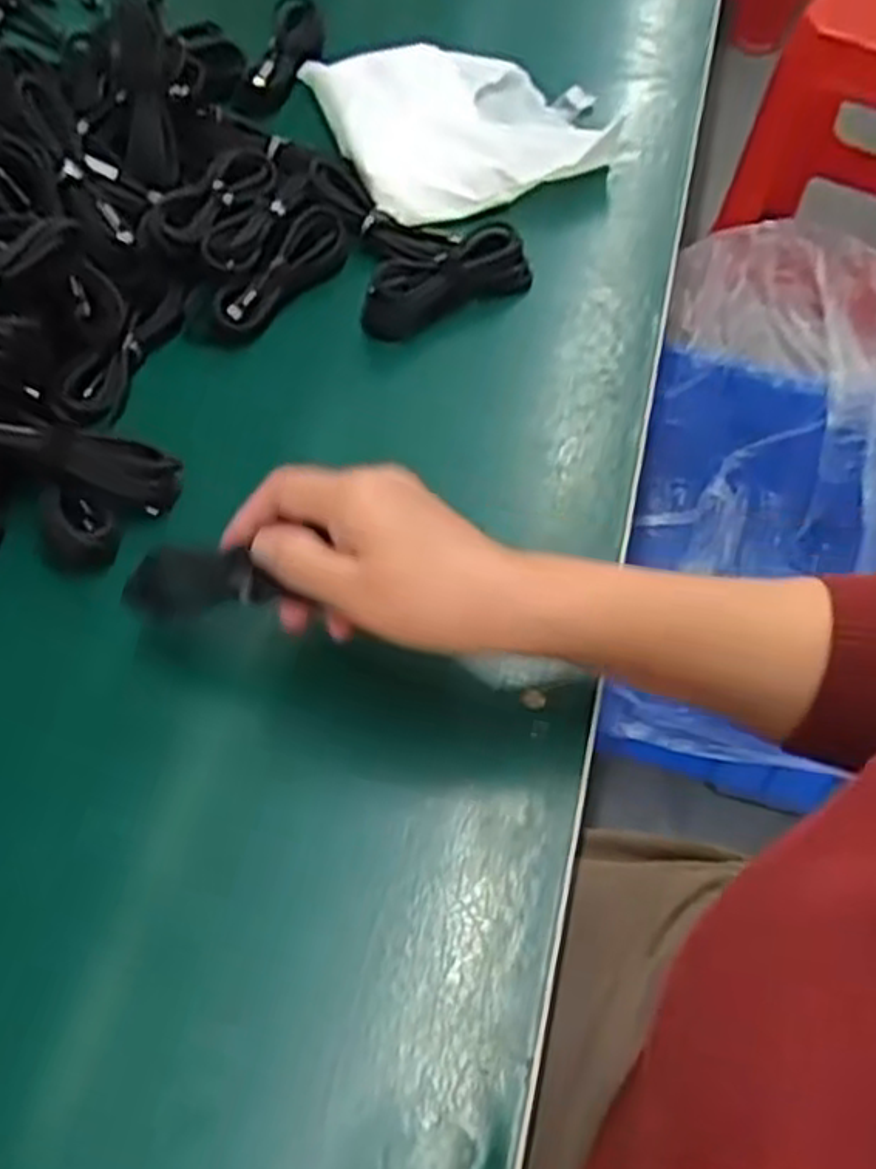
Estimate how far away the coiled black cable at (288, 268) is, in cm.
60.1
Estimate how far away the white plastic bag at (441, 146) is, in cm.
67.5
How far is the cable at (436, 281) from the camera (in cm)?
59.4
